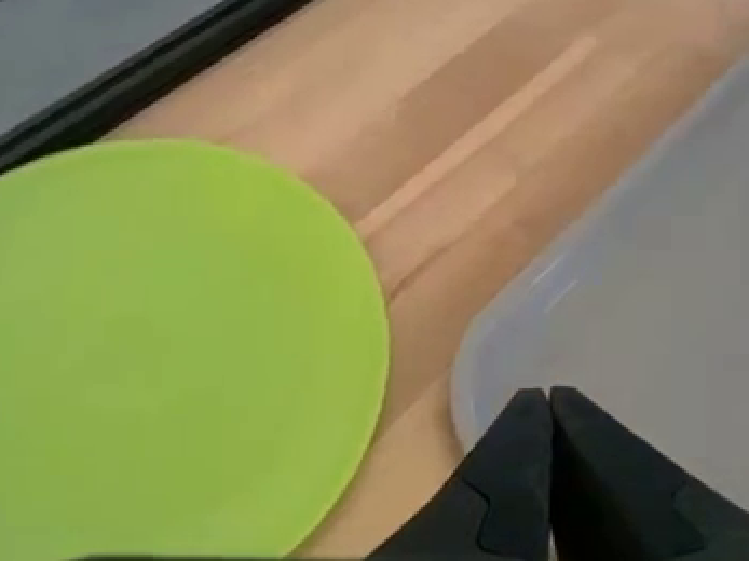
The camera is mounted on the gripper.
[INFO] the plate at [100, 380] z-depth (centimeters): 33.8
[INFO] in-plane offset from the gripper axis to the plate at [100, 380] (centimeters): left: 19.1 and down: 9.7
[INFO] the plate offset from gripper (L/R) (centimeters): left: 19.1
